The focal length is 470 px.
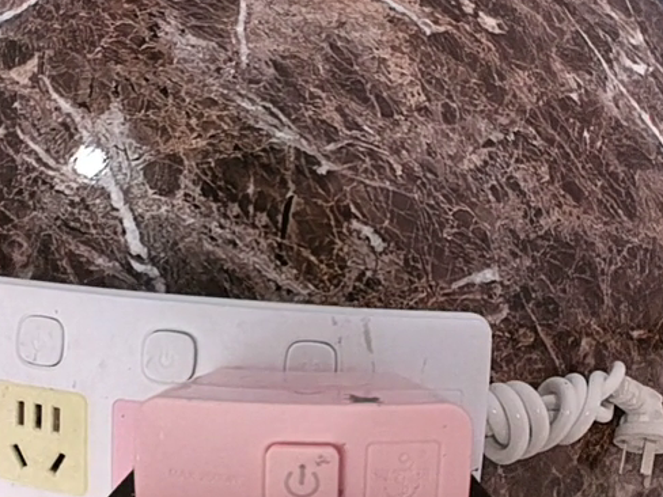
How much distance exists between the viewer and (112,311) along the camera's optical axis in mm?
127

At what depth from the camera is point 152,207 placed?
16.3 centimetres

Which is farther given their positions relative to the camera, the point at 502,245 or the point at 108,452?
the point at 502,245

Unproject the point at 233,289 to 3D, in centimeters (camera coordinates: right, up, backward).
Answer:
(-3.5, -1.5, -16.4)

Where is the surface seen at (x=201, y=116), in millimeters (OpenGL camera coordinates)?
(-50, 52, -172)

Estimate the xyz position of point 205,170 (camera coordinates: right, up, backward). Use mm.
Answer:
(-47, 29, -169)

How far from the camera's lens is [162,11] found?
0.18 m

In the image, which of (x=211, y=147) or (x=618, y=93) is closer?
(x=211, y=147)

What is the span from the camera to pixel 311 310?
0.448 feet

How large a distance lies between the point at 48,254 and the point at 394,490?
0.15m

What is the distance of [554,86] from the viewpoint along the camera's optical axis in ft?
0.69

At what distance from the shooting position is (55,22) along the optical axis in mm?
167

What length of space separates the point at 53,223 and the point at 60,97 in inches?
2.14

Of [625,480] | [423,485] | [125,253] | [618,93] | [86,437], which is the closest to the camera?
[423,485]

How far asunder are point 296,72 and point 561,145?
0.13 m

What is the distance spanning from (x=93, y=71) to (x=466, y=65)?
0.17 m

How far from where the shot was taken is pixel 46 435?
0.379ft

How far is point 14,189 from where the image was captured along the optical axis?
0.502ft

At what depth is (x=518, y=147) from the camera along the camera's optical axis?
0.20m

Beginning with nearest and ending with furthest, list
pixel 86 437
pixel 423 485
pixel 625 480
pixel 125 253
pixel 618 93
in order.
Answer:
pixel 423 485
pixel 86 437
pixel 125 253
pixel 625 480
pixel 618 93

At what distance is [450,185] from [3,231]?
0.18m

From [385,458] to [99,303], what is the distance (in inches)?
3.78
